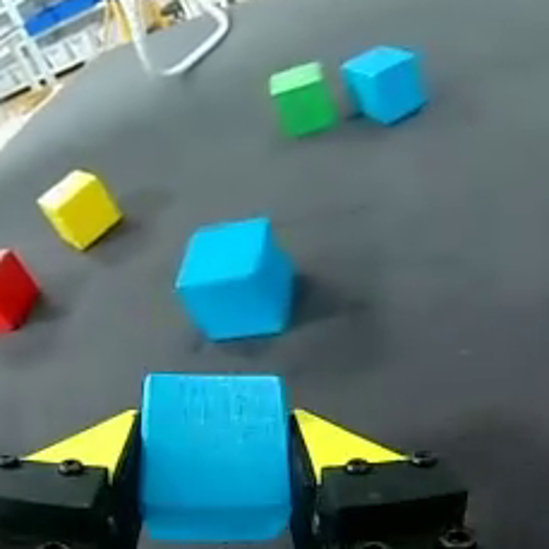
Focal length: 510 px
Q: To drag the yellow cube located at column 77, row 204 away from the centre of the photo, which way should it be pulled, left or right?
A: left
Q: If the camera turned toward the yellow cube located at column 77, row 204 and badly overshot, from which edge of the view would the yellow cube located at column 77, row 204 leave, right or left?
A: right
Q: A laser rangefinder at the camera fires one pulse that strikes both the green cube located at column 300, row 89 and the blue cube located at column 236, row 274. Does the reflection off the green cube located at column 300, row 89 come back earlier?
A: no
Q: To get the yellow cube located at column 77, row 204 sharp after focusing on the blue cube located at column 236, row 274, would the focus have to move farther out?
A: yes
